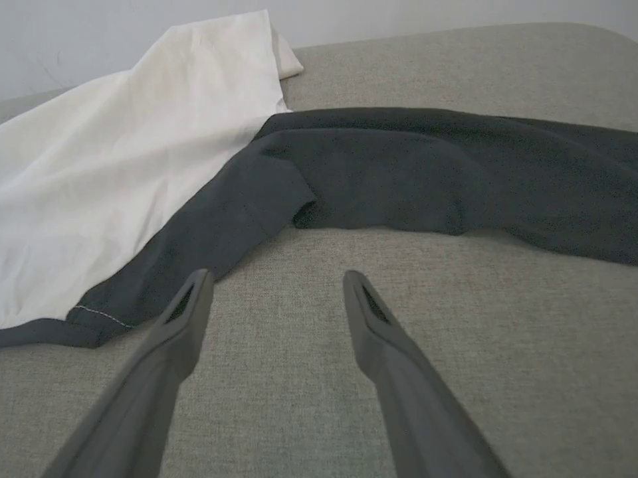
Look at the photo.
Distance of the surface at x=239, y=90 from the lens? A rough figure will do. 11 in
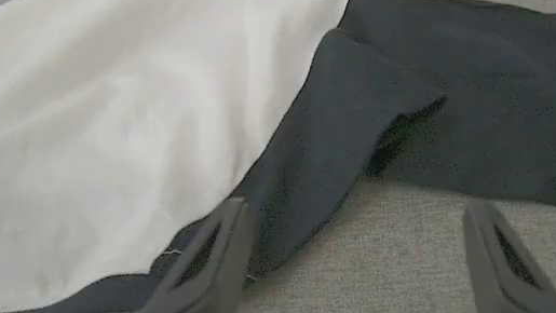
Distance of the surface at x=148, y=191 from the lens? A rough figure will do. 9 in
